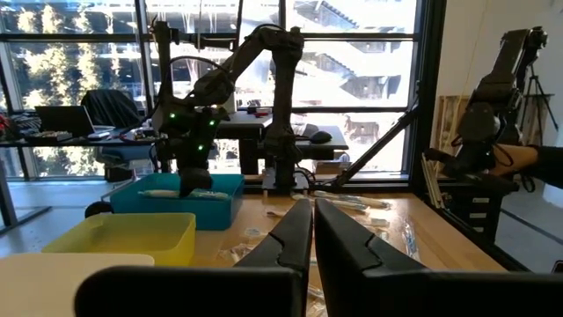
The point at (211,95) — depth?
roughly 58.0 centimeters
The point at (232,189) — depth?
roughly 73.3 centimeters
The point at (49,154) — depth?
roughly 329.2 centimeters
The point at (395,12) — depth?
roughly 285.6 centimeters
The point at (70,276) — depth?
roughly 35.1 centimeters
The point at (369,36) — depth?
roughly 291.5 centimeters
